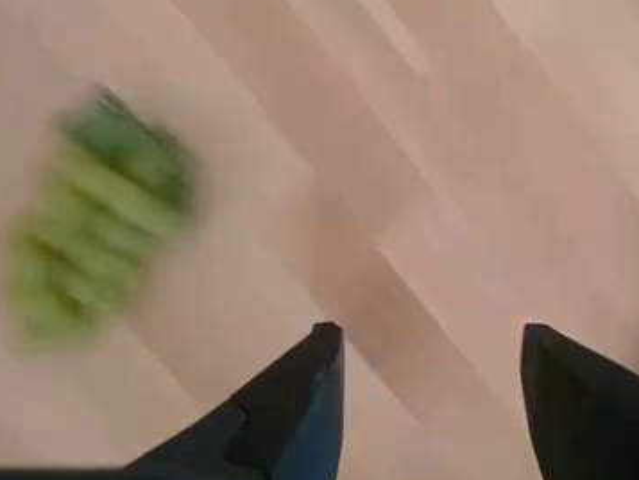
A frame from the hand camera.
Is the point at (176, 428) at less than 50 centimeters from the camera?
yes
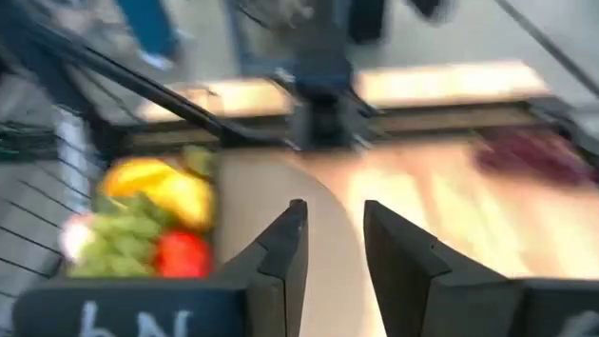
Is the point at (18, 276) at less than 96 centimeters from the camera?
yes
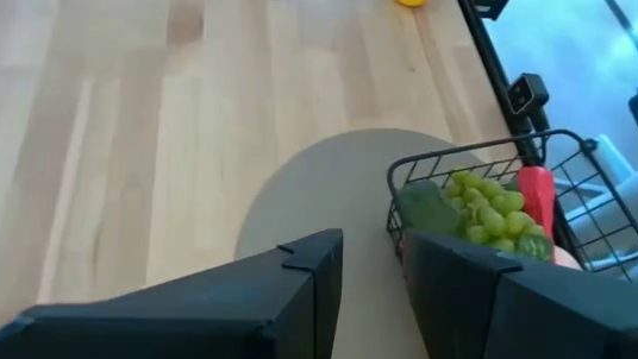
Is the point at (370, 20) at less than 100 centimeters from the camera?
yes
